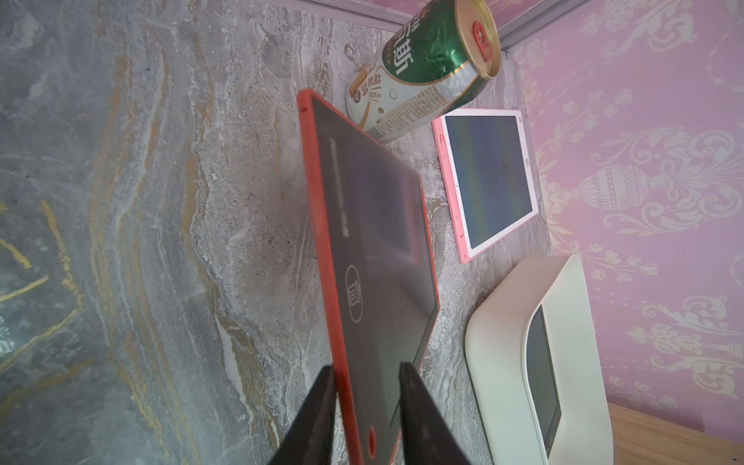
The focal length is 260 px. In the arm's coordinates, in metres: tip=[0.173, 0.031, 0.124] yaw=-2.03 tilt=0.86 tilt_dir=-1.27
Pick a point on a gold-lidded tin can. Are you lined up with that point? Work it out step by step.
Gold-lidded tin can: at (438, 62)
Spot straight below the gripper: (264, 318)
Error right in the picture ≈ 0.069 m
Error up in the picture ≈ 0.152 m
Picture right, in the arm's axes = (cos(yaw), sin(yaw)) = (cos(-2.03), sin(-2.03)) = (-0.443, -0.896)
Picture up, in the arm's axes = (-sin(yaw), cos(yaw)) = (0.896, -0.443)
Move = error right * picture right + error up * picture up = 0.069 * (-0.443, -0.896) + 0.152 * (0.896, -0.443) = (0.106, -0.129) m
Goal = tip + move = (0.173, 0.031) + (0.106, -0.129) = (0.279, -0.098) m
Length of the move = sqrt(0.106^2 + (-0.129)^2) = 0.167 m
Lined up (within 0.02 m)? 0.167 >= 0.02, so no
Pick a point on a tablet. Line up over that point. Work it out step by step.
Tablet: at (481, 142)
Spot straight below the gripper: (264, 318)
Error right in the picture ≈ 0.310 m
Error up in the picture ≈ 0.195 m
Picture right, in the arm's axes = (cos(yaw), sin(yaw)) = (cos(-2.03), sin(-2.03)) = (-0.443, -0.896)
Picture up, in the arm's axes = (-sin(yaw), cos(yaw)) = (0.896, -0.443)
Move = error right * picture right + error up * picture up = 0.310 * (-0.443, -0.896) + 0.195 * (0.896, -0.443) = (0.037, -0.364) m
Goal = tip + move = (0.173, 0.031) + (0.037, -0.364) = (0.210, -0.333) m
Length of the move = sqrt(0.037^2 + (-0.364)^2) = 0.366 m
Lined up before moving (within 0.02 m)? 0.366 >= 0.02, so no
